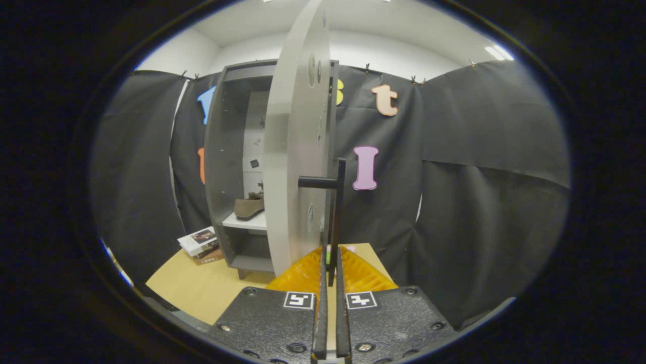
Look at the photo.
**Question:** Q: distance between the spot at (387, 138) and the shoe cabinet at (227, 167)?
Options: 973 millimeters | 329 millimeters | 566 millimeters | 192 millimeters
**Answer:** 973 millimeters

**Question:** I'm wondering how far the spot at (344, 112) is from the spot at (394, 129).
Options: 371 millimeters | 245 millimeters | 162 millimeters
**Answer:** 371 millimeters

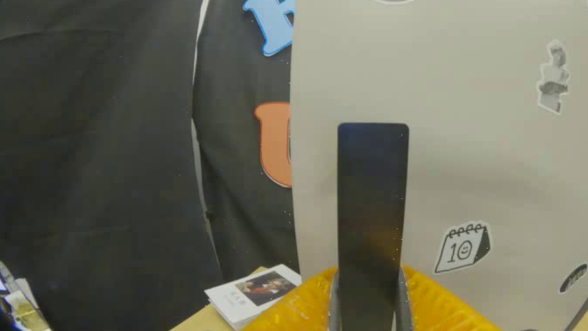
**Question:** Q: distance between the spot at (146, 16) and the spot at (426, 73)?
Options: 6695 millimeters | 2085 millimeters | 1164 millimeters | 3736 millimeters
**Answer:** 1164 millimeters

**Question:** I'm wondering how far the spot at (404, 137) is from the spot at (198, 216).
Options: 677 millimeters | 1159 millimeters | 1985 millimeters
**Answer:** 1159 millimeters

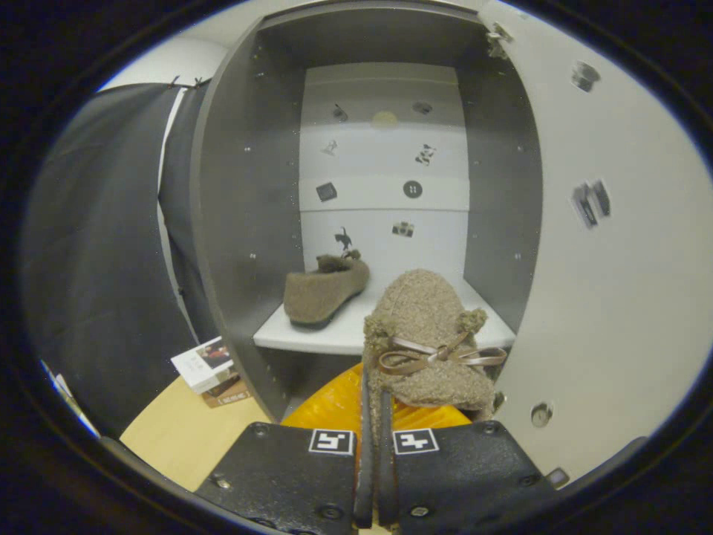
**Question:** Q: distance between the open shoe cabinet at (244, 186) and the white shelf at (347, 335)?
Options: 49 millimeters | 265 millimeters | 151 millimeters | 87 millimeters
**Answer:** 265 millimeters

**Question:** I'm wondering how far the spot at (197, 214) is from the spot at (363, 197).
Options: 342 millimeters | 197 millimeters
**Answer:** 342 millimeters

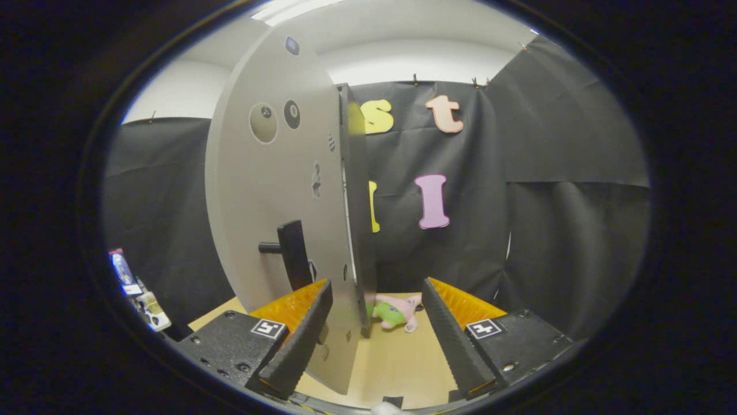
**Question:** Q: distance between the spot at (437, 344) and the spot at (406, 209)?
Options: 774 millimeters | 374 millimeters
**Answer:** 774 millimeters

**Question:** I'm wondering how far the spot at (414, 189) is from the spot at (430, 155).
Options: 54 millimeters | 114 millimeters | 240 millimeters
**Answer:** 240 millimeters

